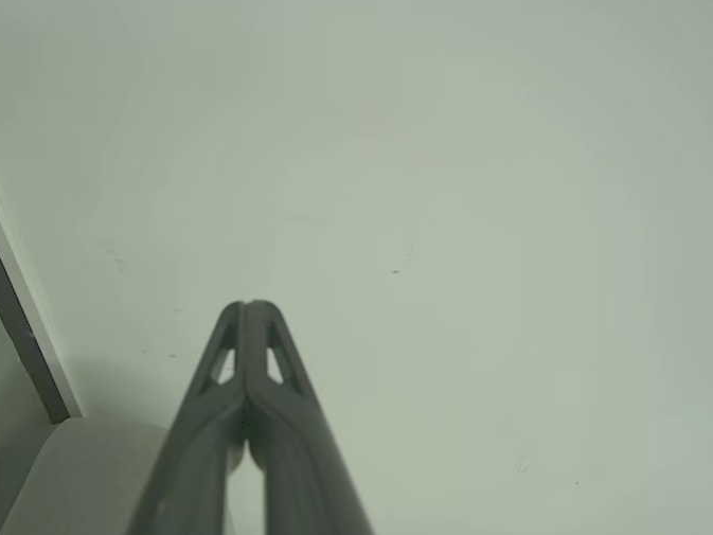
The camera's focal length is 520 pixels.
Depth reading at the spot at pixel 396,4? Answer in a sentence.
The estimated depth of the spot at pixel 396,4 from the camera is 0.590 meters.
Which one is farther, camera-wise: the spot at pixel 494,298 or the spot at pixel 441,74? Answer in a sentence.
Of the spot at pixel 494,298 and the spot at pixel 441,74, the one with the larger depth is the spot at pixel 494,298.
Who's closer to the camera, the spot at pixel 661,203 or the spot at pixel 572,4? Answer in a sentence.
Weighing the spot at pixel 661,203 against the spot at pixel 572,4 for camera distance, the nearer is the spot at pixel 572,4.
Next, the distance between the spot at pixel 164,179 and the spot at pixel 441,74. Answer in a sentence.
Measured in 3D, the distance from the spot at pixel 164,179 to the spot at pixel 441,74 is 0.373 meters.
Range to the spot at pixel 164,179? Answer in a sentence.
The range from the camera to the spot at pixel 164,179 is 0.691 meters.
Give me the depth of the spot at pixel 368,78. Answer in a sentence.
From the viewpoint of this photo, the spot at pixel 368,78 is 0.625 meters away.
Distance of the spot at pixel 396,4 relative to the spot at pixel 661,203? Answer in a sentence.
From the spot at pixel 661,203 to the spot at pixel 396,4 it is 0.385 meters.
